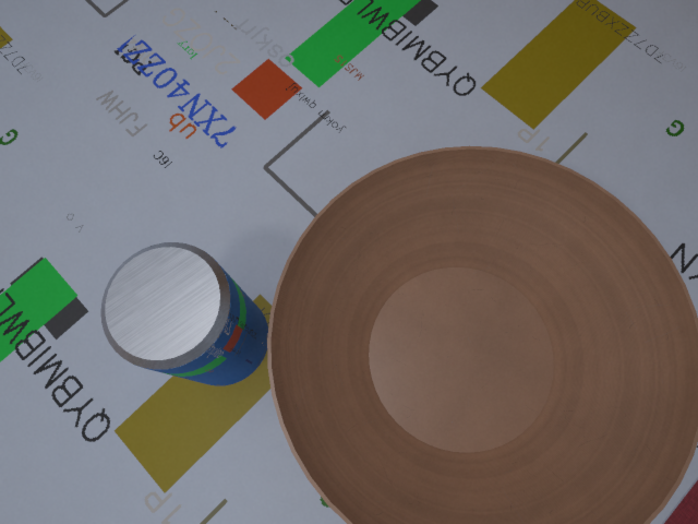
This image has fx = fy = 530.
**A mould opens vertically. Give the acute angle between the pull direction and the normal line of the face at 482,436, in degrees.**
0°

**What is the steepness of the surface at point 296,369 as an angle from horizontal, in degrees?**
56°

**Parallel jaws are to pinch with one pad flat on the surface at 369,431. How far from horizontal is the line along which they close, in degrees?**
45°

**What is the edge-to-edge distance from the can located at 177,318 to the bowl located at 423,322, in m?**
0.013 m

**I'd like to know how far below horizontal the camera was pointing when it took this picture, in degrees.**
73°

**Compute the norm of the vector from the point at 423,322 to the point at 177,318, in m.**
0.178 m

